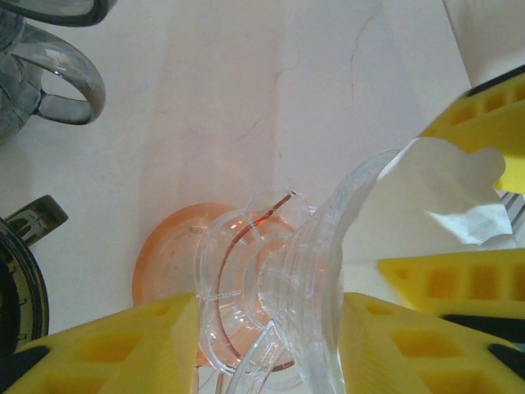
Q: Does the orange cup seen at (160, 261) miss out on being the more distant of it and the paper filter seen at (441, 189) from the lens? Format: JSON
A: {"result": "no"}
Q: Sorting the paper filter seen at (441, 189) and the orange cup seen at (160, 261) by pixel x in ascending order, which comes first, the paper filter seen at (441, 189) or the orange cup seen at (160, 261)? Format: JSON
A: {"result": "the orange cup"}
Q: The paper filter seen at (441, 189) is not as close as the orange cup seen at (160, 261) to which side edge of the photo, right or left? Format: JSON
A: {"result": "left"}
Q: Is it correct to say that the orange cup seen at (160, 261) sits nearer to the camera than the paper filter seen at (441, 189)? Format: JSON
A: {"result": "no"}
